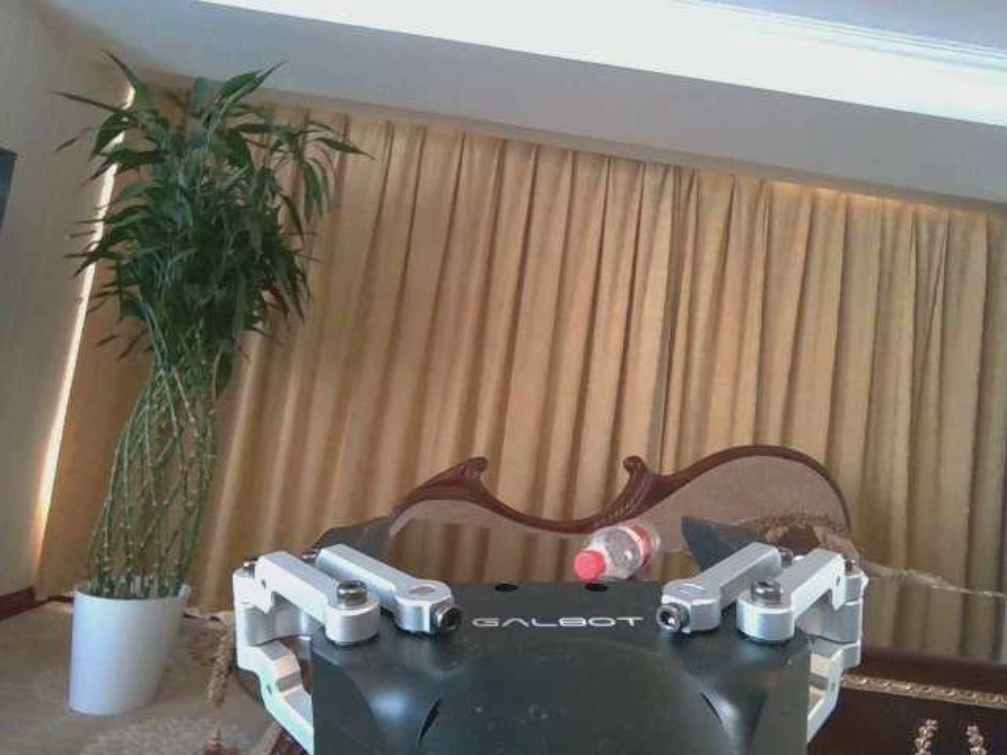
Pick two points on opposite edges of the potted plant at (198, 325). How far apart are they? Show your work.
Actual size ~ 204.0 cm
Edges: (180, 620), (213, 81)
Apparent size = sqrt((213 - 180)**2 + (620 - 81)**2) = 540 px
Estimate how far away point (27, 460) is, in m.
2.48
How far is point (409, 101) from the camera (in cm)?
250.4
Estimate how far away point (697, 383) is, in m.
2.82
